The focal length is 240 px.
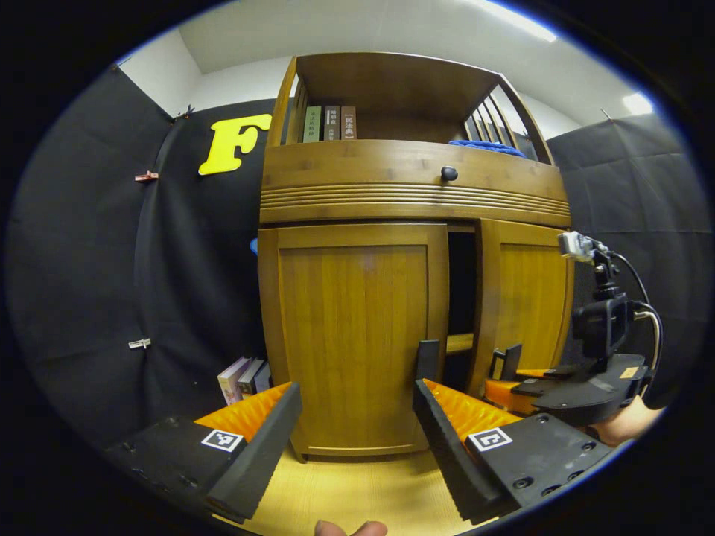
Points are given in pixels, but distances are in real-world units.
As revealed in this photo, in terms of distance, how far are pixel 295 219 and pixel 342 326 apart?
186mm

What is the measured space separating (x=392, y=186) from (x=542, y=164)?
320 mm

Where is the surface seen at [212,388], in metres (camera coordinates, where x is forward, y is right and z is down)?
(0.721, -0.592, 0.553)

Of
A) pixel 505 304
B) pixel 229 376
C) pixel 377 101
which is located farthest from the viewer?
pixel 377 101

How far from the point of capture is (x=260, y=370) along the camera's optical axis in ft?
1.659

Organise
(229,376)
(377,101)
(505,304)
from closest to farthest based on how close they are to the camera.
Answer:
(505,304)
(229,376)
(377,101)

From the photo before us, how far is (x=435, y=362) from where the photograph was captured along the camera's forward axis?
310 mm

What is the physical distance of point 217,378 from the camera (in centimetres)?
72.7

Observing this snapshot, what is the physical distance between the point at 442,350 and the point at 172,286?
0.884 meters

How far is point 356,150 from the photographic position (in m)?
0.332

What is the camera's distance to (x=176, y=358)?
0.669 m

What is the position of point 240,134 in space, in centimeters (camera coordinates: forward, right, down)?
(73.8, -47.5, -61.9)

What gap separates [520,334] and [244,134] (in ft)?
3.676

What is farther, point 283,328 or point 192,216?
point 192,216

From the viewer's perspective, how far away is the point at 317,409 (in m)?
0.337

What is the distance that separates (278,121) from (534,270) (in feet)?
1.815

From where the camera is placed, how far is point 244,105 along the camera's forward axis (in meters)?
0.754

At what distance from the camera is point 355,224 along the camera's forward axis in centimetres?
32.6

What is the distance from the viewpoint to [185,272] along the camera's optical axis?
691mm

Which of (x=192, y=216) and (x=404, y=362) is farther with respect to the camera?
(x=192, y=216)

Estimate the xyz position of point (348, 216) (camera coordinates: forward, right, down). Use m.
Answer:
(0.324, -0.013, -0.082)

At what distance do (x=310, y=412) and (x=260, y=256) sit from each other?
0.308 meters

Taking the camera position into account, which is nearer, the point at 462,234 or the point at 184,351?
the point at 462,234
